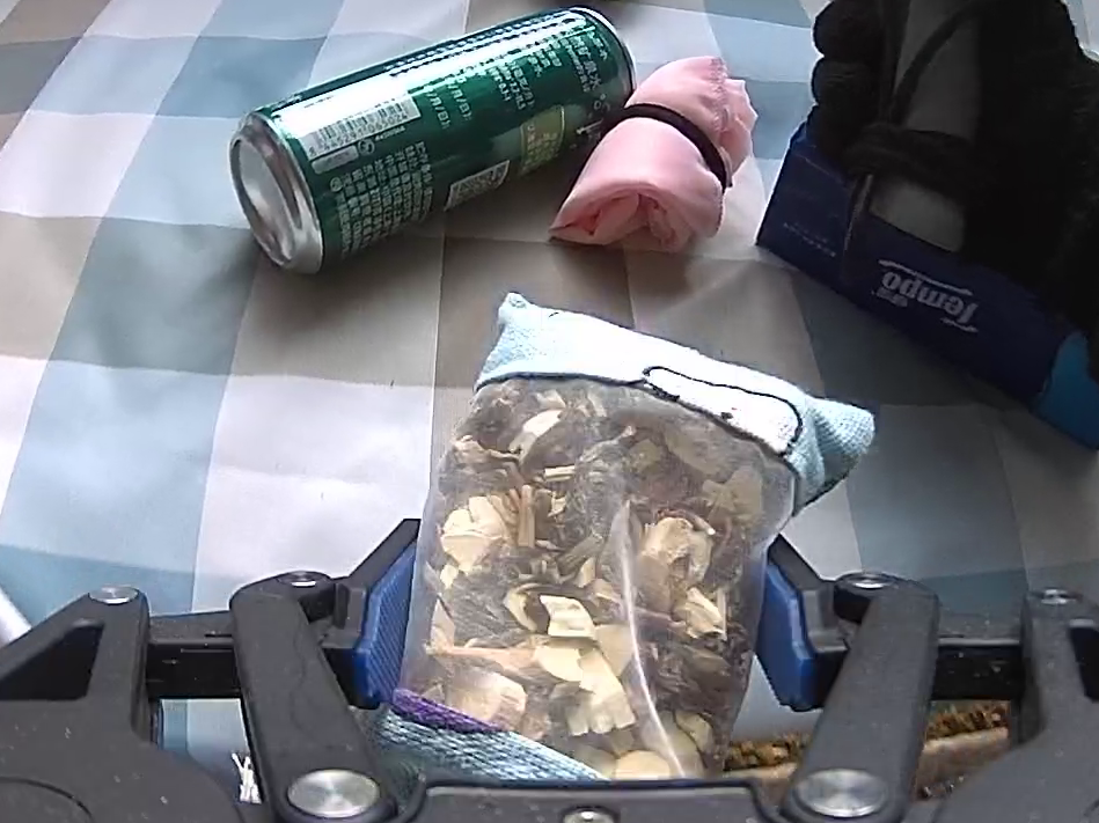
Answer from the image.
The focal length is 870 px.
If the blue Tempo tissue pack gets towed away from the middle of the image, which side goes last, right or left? left
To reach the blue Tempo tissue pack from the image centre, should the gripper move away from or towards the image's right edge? towards
